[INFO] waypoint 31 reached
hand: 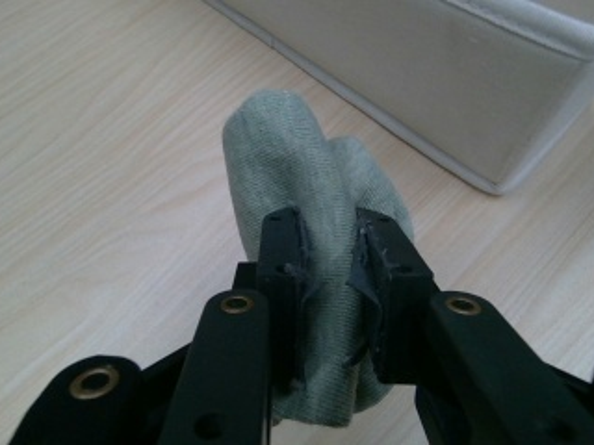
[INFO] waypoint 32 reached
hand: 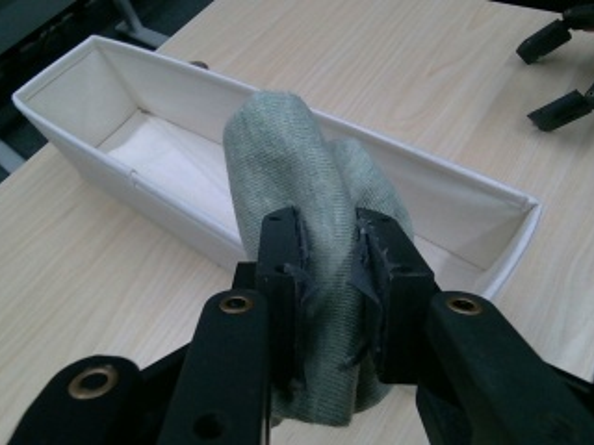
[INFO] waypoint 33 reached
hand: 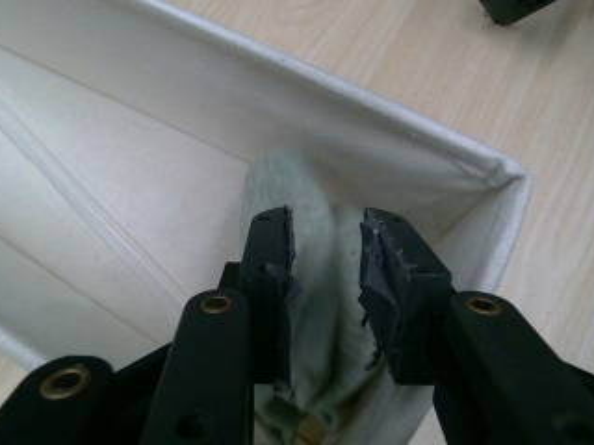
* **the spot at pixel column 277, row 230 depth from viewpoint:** 9 cm
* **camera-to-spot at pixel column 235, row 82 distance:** 14 cm
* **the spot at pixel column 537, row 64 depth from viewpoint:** 23 cm
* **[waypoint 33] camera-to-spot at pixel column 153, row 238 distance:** 20 cm
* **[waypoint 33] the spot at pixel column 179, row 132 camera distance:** 22 cm
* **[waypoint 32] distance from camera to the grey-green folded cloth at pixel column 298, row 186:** 12 cm
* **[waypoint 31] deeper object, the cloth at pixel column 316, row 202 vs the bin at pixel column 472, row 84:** the bin
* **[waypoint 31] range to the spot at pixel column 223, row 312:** 7 cm
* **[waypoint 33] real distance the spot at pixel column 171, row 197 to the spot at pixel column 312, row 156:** 9 cm
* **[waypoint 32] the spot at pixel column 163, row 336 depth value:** 32 cm
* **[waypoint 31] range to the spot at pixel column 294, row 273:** 8 cm
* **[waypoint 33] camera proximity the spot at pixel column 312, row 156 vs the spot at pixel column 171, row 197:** the spot at pixel column 312, row 156
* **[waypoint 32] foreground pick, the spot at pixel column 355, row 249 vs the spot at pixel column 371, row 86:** the spot at pixel column 355, row 249
